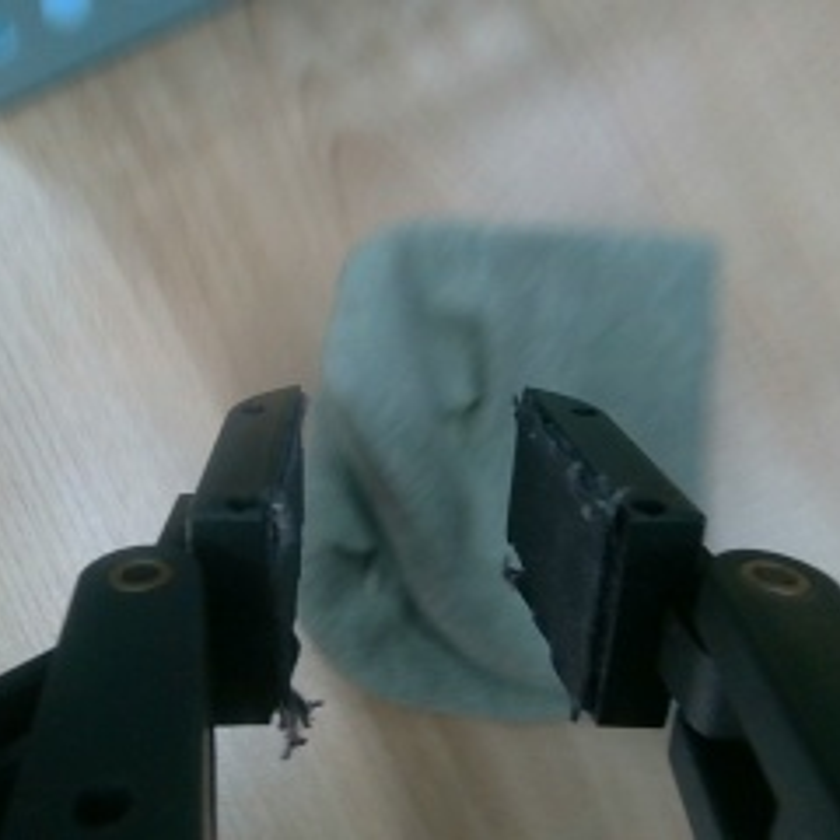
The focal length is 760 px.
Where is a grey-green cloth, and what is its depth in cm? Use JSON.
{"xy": [481, 309], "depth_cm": 13.8}
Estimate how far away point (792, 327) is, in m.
0.147
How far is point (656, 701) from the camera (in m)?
0.078
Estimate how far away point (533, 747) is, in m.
0.138
